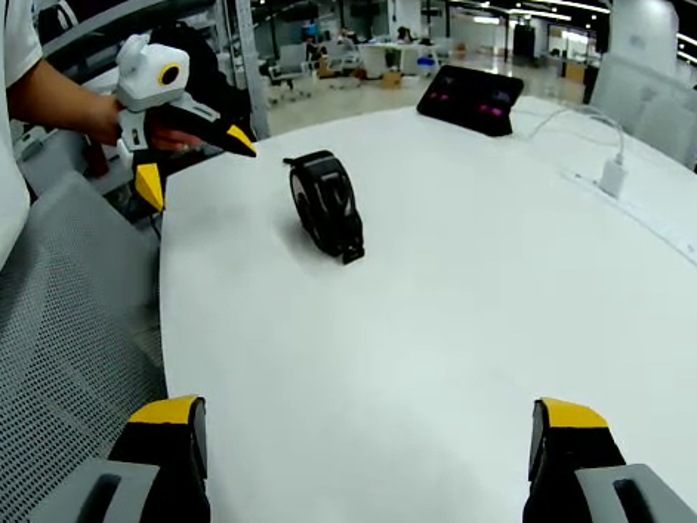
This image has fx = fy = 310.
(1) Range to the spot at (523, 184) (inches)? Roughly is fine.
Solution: Looks like 14 inches.
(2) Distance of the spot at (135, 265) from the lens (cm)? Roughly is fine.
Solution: Looks like 30 centimetres.
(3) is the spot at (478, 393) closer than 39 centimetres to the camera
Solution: Yes
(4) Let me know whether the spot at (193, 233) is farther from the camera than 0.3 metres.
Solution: Yes
